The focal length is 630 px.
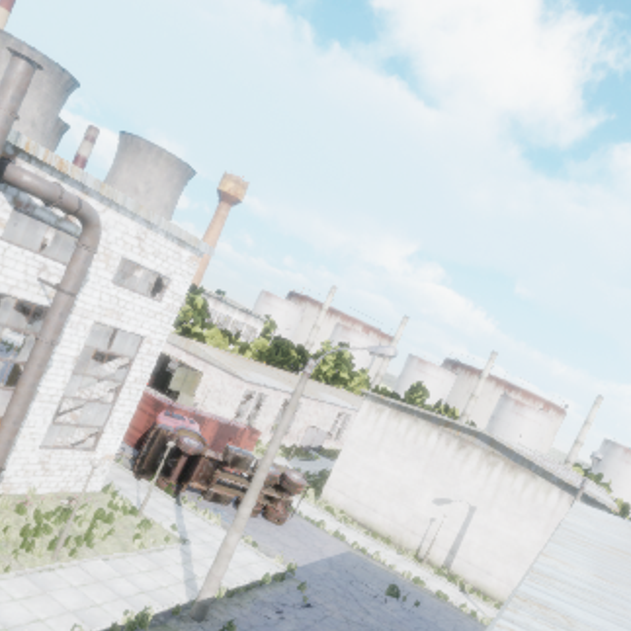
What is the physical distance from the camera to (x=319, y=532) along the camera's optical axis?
33.8m

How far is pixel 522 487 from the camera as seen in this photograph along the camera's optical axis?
35348 millimetres

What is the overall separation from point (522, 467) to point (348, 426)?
32596 millimetres

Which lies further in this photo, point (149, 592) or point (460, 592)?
point (460, 592)

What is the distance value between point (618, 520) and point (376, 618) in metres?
11.9

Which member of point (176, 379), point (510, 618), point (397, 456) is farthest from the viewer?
point (176, 379)

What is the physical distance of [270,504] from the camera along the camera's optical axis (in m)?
32.3

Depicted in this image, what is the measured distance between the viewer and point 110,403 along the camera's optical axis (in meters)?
25.6

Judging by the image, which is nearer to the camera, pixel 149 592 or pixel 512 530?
pixel 149 592

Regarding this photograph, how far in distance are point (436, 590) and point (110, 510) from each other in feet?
57.4

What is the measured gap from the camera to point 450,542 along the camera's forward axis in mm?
36283

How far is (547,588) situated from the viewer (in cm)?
512

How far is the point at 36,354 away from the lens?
803 inches

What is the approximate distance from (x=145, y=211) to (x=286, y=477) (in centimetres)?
1537

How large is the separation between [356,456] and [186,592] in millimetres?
20941

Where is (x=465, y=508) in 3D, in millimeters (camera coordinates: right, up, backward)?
(9251, -11989, -36405)

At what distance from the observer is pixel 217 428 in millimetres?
36242

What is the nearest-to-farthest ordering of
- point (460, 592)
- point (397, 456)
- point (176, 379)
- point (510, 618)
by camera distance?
point (510, 618), point (460, 592), point (397, 456), point (176, 379)

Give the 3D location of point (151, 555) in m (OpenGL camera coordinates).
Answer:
(-5.93, -8.87, -22.25)

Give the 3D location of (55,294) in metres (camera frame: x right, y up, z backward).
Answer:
(-8.09, 0.47, -20.63)

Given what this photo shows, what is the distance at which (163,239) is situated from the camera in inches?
979

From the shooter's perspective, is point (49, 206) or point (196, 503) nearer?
point (49, 206)

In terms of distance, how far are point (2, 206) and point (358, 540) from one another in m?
25.7
